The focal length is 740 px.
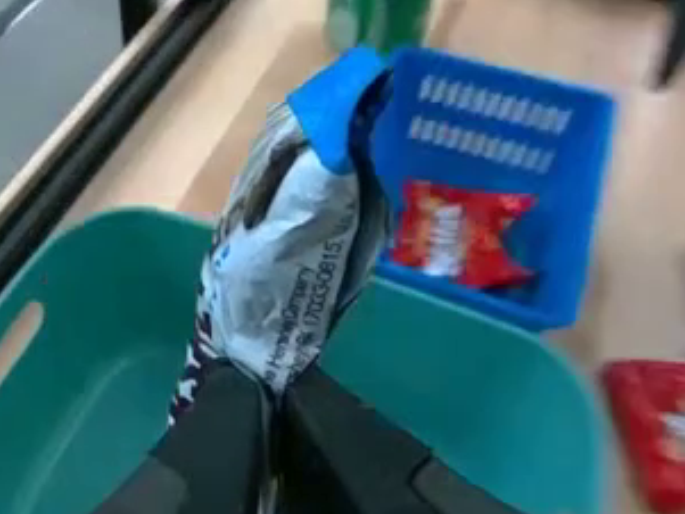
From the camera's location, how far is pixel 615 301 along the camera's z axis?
38.3 centimetres

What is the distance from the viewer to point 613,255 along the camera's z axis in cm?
40.2

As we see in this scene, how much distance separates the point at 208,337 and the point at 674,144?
16.63 inches

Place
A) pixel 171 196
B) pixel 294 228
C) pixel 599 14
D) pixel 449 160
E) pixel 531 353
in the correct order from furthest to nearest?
1. pixel 599 14
2. pixel 449 160
3. pixel 171 196
4. pixel 531 353
5. pixel 294 228

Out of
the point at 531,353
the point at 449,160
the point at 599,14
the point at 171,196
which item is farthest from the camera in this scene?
the point at 599,14

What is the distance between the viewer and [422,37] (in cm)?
48.6

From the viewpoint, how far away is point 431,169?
425 mm

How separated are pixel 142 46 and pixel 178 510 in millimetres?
435

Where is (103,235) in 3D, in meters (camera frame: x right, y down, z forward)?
(-0.095, -0.009, 0.281)

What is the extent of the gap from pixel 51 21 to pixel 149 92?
167.7 centimetres

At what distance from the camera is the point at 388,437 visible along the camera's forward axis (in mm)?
82

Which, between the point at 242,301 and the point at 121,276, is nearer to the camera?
the point at 242,301

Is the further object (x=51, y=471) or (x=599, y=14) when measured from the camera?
(x=599, y=14)

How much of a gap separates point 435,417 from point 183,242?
0.122 m

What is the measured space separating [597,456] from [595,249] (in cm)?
18.3

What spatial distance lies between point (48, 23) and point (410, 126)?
1.759 m

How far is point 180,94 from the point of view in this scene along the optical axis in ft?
1.481

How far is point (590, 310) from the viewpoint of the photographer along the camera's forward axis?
378 mm

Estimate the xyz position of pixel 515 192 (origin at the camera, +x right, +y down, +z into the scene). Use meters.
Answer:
(0.089, -0.034, 0.419)

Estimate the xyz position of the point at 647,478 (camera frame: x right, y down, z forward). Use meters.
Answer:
(0.118, 0.088, 0.318)

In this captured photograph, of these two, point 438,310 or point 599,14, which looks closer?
point 438,310

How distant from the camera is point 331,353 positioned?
303 mm

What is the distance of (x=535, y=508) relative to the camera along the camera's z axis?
0.267 meters
